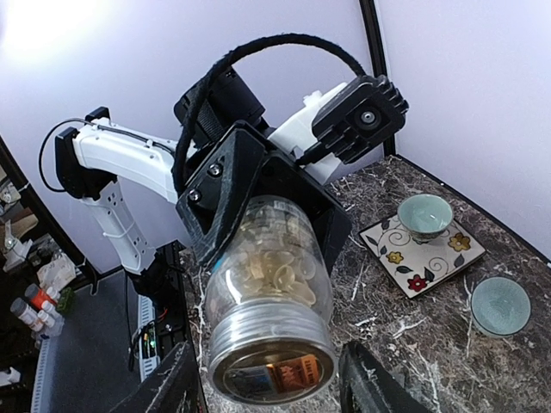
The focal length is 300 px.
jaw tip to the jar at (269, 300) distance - 2.6cm.
